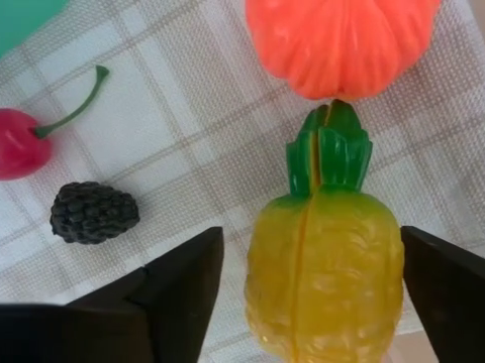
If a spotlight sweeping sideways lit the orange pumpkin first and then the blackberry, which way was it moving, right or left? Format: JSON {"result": "left"}
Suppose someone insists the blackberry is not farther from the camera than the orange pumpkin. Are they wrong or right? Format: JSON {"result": "wrong"}
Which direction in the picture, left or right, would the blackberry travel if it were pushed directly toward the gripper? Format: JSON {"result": "right"}
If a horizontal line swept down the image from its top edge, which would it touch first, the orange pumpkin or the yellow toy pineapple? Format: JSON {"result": "the orange pumpkin"}
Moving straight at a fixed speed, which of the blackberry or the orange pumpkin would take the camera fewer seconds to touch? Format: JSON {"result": "the orange pumpkin"}
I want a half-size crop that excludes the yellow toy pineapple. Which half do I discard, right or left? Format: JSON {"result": "right"}
